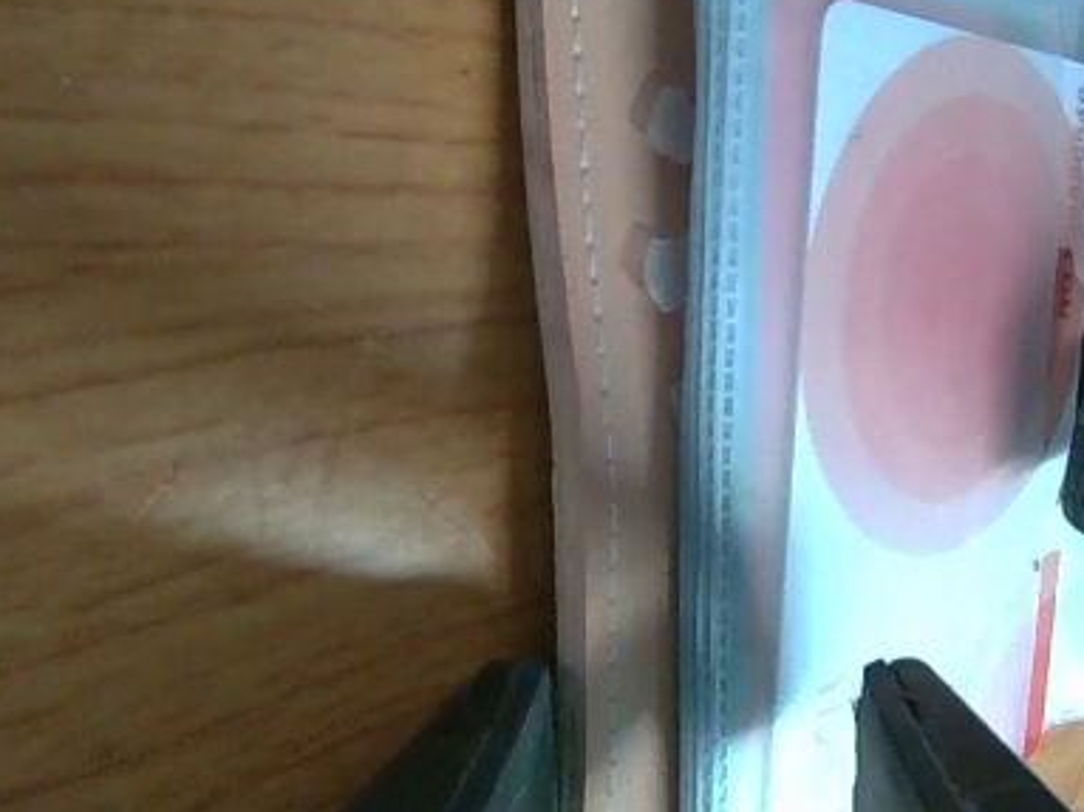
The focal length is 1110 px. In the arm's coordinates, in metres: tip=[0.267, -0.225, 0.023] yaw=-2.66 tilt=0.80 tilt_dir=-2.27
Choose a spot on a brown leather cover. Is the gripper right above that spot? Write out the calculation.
Brown leather cover: at (595, 210)
Where the gripper would land: (679, 720)
Error right in the picture ≈ -0.005 m
Error up in the picture ≈ 0.045 m
Picture right, in the arm's axes = (cos(yaw), sin(yaw)) = (cos(-2.66), sin(-2.66)) = (-0.886, -0.463)
Picture up, in the arm's axes = (-sin(yaw), cos(yaw)) = (0.463, -0.886)
Move = error right × picture right + error up × picture up = -0.005 × (-0.886, -0.463) + 0.045 × (0.463, -0.886) = (0.025, -0.038) m
Target = tip + move = (0.267, -0.225) + (0.025, -0.038) = (0.292, -0.263) m
Distance to move = √(0.025² + (-0.038)²) = 0.045 m
Lined up (within 0.02 m)? 0.045 ≥ 0.02, so no
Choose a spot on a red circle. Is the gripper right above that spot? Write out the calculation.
Red circle: at (921, 295)
Where the gripper would land: (679, 720)
Error right in the picture ≈ 0.029 m
Error up in the picture ≈ 0.036 m
Picture right, in the arm's axes = (cos(yaw), sin(yaw)) = (cos(-2.66), sin(-2.66)) = (-0.886, -0.463)
Picture up, in the arm's axes = (-sin(yaw), cos(yaw)) = (0.463, -0.886)
Move = error right × picture right + error up × picture up = 0.029 × (-0.886, -0.463) + 0.036 × (0.463, -0.886) = (-0.009, -0.045) m
Target = tip + move = (0.267, -0.225) + (-0.009, -0.045) = (0.258, -0.270) m
Distance to move = √((-0.009)² + (-0.045)²) = 0.046 m
Lined up (within 0.02 m)? 0.046 ≥ 0.02, so no
